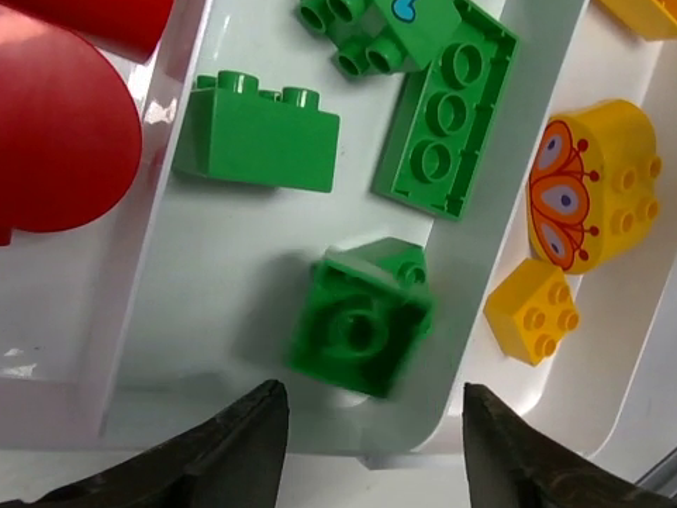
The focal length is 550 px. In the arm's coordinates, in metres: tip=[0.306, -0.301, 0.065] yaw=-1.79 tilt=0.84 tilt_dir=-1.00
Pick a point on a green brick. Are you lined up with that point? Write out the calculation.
Green brick: pixel (365, 321)
Where the gripper would land if lowered straight down: (323, 366)
Offset right in the picture ≈ 0.014 m
Offset up in the picture ≈ 0.012 m
Picture right, in the arm's axes = (cos(yaw), sin(yaw)) = (cos(-1.79), sin(-1.79)) = (-0.217, -0.976)
Picture up, in the arm's axes = (-sin(yaw), cos(yaw)) = (0.976, -0.217)
Move = offset right × picture right + offset up × picture up = 0.014 × (-0.217, -0.976) + 0.012 × (0.976, -0.217) = (0.009, -0.016) m
Target = tip + move = (0.306, -0.301) + (0.009, -0.016) = (0.315, -0.317) m
Length of the move = √(0.009² + (-0.016)²) = 0.018 m
Lined up (within 0.02 m)? 0.018 < 0.02, so yes
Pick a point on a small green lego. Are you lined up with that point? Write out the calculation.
Small green lego: pixel (446, 110)
Where the gripper would land if lowered straight down: (323, 366)
Offset right in the picture ≈ 0.056 m
Offset up in the picture ≈ 0.075 m
Picture right, in the arm's axes = (cos(yaw), sin(yaw)) = (cos(-1.79), sin(-1.79)) = (-0.217, -0.976)
Picture up, in the arm's axes = (-sin(yaw), cos(yaw)) = (0.976, -0.217)
Move = offset right × picture right + offset up × picture up = 0.056 × (-0.217, -0.976) + 0.075 × (0.976, -0.217) = (0.061, -0.071) m
Target = tip + move = (0.306, -0.301) + (0.061, -0.071) = (0.367, -0.372) m
Length of the move = √(0.061² + (-0.071)²) = 0.094 m
Lined up (within 0.02 m)? 0.094 ≥ 0.02, so no
